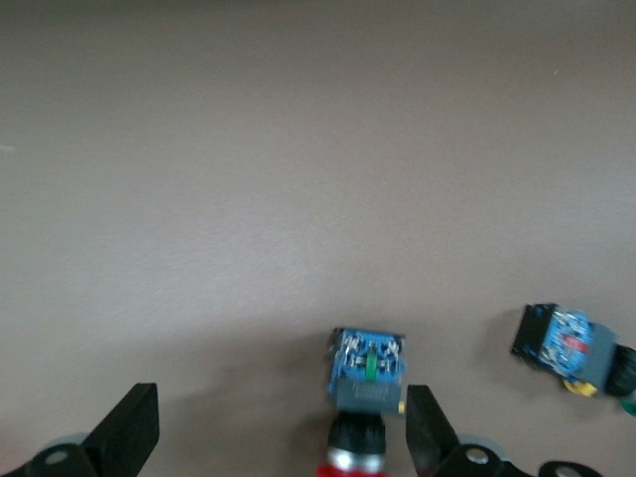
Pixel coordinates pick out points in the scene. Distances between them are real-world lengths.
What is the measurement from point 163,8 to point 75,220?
5.50 inches

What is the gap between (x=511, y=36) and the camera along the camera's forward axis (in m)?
0.282

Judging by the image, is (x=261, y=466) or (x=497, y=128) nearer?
(x=261, y=466)

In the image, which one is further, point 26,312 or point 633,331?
point 633,331

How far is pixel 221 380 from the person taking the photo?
233mm

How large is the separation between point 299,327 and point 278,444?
65 millimetres

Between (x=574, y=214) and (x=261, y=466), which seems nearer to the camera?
(x=261, y=466)

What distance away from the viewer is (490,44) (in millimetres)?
280

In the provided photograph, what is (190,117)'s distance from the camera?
0.816 ft

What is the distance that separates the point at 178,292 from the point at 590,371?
22.8 centimetres

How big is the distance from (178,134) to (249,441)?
18.0 centimetres

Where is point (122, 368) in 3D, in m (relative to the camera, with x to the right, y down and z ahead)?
(-0.107, 0.071, 0.227)

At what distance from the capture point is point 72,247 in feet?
0.760

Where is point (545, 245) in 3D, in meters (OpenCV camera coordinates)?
(0.143, 0.004, 0.266)

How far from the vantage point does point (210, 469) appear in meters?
0.225

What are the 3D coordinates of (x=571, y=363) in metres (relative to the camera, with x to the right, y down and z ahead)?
(0.135, 0.067, 0.226)

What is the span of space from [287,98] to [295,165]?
0.141ft

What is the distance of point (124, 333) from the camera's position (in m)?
0.229

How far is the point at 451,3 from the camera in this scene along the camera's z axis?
280 mm

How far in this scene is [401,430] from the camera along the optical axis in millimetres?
242

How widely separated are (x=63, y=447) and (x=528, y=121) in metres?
0.295
